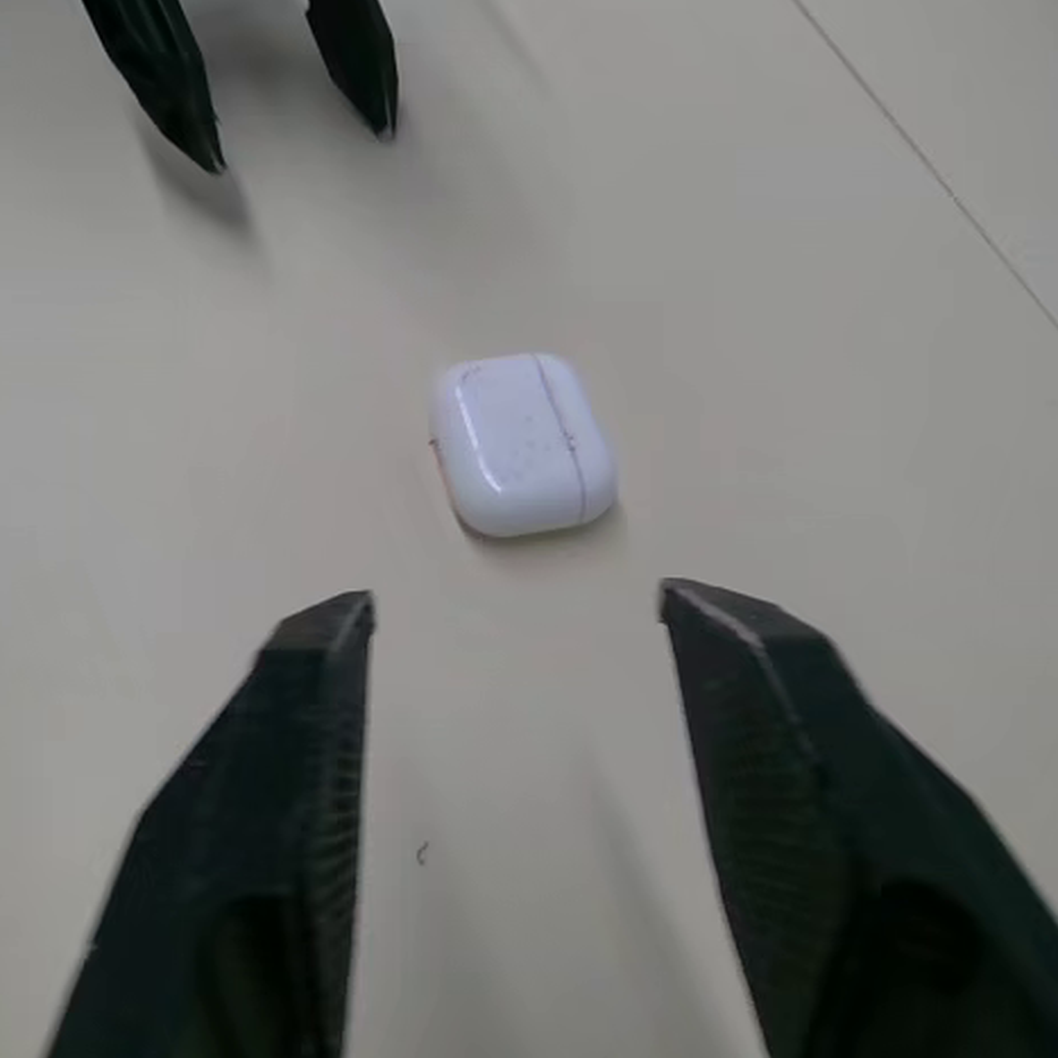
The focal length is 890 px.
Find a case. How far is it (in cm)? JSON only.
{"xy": [524, 447], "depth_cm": 23.0}
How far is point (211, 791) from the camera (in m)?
0.07
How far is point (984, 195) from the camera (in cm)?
34.2
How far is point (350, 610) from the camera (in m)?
0.09
